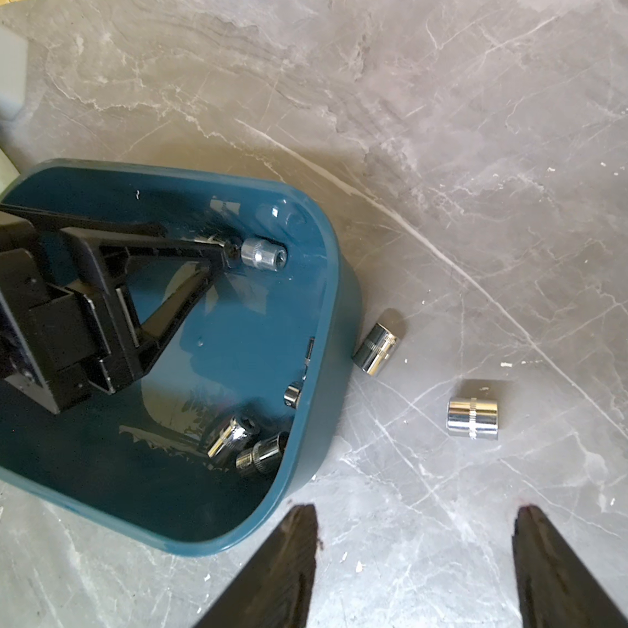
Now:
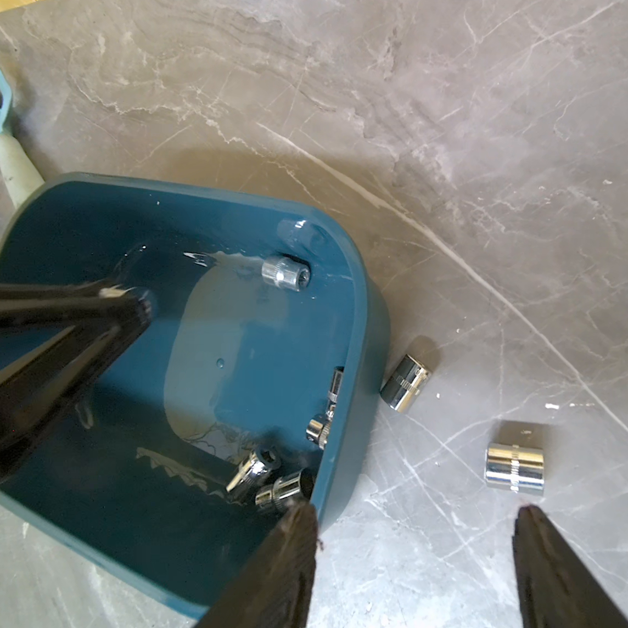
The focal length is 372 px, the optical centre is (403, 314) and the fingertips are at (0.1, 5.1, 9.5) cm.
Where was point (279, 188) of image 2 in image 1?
[257, 178]
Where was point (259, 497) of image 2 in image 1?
[240, 460]
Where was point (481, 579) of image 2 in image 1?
[446, 522]
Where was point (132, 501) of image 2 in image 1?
[120, 471]
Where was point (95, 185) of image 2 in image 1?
[81, 171]
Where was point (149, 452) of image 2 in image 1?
[131, 428]
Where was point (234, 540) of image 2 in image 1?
[216, 500]
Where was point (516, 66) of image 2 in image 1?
[472, 69]
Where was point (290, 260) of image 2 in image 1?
[267, 242]
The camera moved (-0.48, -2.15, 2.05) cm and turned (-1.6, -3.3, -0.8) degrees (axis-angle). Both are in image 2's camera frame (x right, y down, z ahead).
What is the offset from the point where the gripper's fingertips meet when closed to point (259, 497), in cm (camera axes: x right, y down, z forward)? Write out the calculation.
Match in image 1: (240, 460)
Lens distortion: small
With the camera's turn undone = (240, 460) rotated by (1.6, 3.3, 0.8) degrees = (265, 443)
Shift in y = 443 − 497 = -54 px
Pixels from centre = 443 − 314 = 129 px
Depth = (focal length × move down − pixels from centre × move ahead) ÷ shift = (372 × (-2.15) − 129 × 2.05) ÷ (-54) = (-799.8 − 264.45) ÷ (-54) = -1064.25 ÷ (-54) = 19.7 cm
Right of the camera ≈ -7.6 cm
Down from the camera ≈ 9.0 cm
From the fingertips = (right, down, depth) − fingertips = (-7.6, 9.0, 19.7) − (0.1, 5.1, 9.5) = (-7.7, 3.9, 10.2) cm
Between the fingers? no
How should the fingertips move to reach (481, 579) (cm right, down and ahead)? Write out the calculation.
Match in image 1: (446, 522)
Lens distortion: small
With the camera's turn undone = (446, 522) rotated by (1.6, 3.3, 0.8) degrees = (464, 511)
Shift in y = 511 − 579 = -68 px
Pixels from centre = 511 − 314 = 197 px
Depth = (focal length × move down − pixels from centre × move ahead) ÷ shift = (372 × (-2.15) − 197 × 2.05) ÷ (-68) = (-799.8 − 403.85) ÷ (-68) = -1203.65 ÷ (-68) = 17.7 cm
Right of the camera ≈ 3.7 cm
Down from the camera ≈ 11.8 cm
From the fingertips = (right, down, depth) − fingertips = (3.7, 11.8, 17.7) − (0.1, 5.1, 9.5) = (3.6, 6.7, 8.2) cm
Between the fingers? no
